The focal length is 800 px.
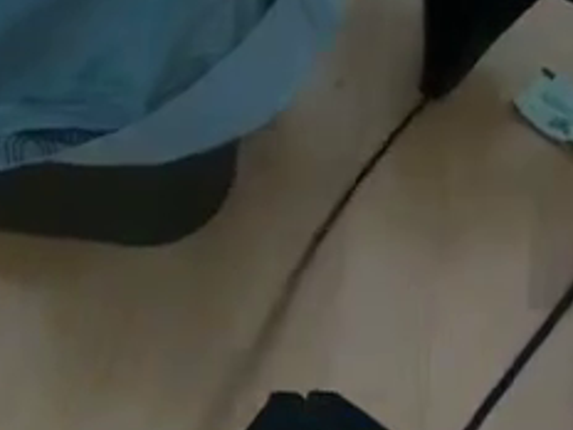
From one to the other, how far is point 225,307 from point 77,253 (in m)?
0.082

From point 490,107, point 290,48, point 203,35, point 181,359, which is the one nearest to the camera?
point 203,35

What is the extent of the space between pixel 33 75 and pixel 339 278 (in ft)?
0.628

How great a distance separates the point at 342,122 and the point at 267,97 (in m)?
0.159

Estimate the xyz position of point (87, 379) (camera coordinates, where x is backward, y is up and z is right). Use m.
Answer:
(-0.366, -0.077, -0.094)

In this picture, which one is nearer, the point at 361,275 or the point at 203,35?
the point at 203,35

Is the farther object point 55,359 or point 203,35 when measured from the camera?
point 55,359

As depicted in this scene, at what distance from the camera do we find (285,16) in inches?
9.82

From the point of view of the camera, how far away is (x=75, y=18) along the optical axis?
0.689 ft

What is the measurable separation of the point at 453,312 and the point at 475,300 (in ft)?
0.041

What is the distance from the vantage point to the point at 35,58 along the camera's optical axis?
0.751ft

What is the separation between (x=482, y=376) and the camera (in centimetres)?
35.9

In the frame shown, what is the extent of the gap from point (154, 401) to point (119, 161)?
13.0 cm

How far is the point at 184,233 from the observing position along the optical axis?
1.302ft

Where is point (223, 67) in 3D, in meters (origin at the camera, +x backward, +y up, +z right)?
(-0.249, 0.044, -0.020)

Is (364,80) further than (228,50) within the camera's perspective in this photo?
Yes

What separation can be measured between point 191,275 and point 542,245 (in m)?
0.169

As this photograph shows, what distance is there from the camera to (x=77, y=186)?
1.151 feet

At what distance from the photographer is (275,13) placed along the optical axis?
246mm

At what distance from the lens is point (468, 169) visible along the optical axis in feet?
1.355

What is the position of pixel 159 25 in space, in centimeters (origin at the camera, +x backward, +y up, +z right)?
(-22.0, 5.1, -3.5)

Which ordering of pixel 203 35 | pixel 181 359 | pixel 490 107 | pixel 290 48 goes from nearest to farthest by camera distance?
pixel 203 35, pixel 290 48, pixel 181 359, pixel 490 107

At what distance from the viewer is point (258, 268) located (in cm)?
39.1
